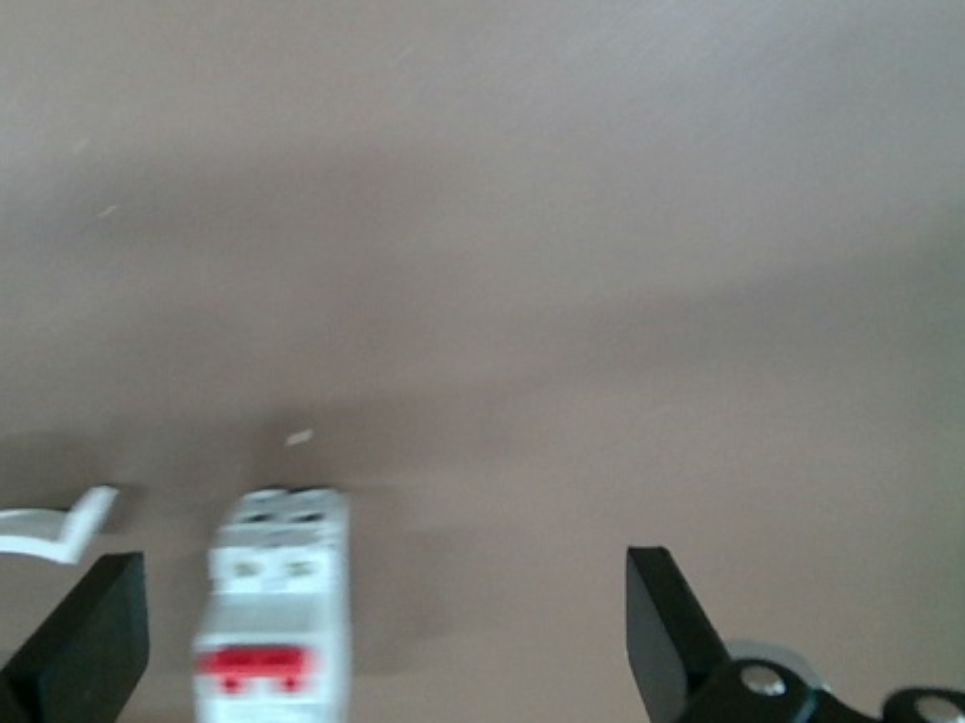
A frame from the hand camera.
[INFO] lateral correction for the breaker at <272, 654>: left
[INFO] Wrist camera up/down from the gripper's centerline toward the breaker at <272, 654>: down
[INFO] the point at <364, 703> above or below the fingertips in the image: below
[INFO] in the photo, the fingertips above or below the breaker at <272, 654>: above
